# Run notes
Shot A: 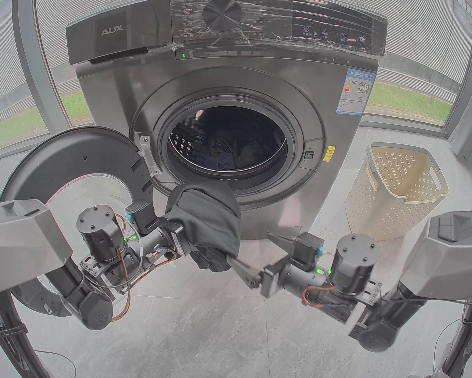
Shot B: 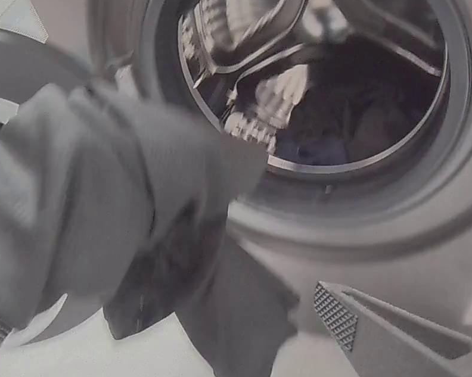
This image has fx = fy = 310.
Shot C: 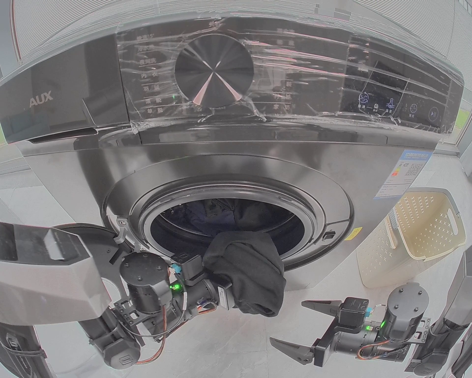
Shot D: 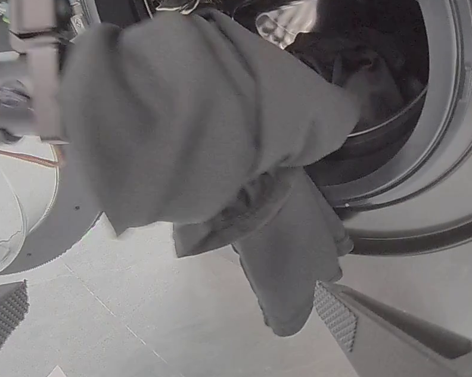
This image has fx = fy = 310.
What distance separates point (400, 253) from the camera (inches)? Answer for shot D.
11.0
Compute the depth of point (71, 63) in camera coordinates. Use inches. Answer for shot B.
11.3
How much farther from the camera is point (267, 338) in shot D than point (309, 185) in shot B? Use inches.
5.3
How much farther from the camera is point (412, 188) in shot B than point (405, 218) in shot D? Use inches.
1.7
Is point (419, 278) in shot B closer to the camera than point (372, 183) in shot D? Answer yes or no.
no
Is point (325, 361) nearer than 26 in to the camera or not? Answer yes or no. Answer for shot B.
yes
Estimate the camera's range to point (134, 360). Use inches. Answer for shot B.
23.6
